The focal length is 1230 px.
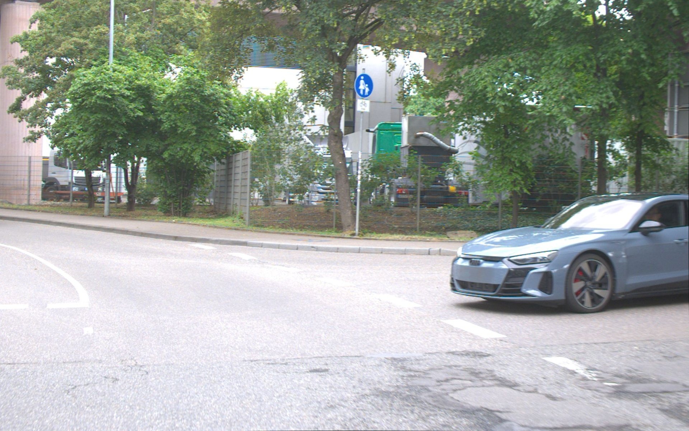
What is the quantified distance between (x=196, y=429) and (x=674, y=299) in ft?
32.5

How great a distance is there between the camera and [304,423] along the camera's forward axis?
8006 millimetres

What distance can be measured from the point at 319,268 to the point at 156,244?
831cm

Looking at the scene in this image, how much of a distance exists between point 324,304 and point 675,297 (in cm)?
456

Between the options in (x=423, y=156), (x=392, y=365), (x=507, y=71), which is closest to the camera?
(x=392, y=365)

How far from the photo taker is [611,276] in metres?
14.4

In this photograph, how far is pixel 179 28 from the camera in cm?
4638

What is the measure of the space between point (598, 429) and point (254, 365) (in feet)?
12.2

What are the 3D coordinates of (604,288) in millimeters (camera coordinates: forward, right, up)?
(14335, 3055, -894)

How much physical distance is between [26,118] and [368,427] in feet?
159

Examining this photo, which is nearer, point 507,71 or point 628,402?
point 628,402

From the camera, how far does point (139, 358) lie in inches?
437

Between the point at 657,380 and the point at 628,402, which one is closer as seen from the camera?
the point at 628,402

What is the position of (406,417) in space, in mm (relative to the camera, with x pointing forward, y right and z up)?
(8162, 426, -1362)

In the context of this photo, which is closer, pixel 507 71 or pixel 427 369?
pixel 427 369

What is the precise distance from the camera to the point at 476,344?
39.2 feet

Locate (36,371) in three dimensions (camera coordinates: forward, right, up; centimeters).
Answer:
(1037, -258, -134)

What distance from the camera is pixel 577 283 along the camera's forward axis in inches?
563

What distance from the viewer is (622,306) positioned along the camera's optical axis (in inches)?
602

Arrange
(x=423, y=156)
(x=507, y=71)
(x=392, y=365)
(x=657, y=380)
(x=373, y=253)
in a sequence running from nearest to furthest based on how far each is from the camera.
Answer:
(x=657, y=380) < (x=392, y=365) < (x=373, y=253) < (x=507, y=71) < (x=423, y=156)

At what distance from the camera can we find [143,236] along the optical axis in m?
31.9

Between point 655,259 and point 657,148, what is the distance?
20837mm

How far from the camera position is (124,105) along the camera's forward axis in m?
38.1
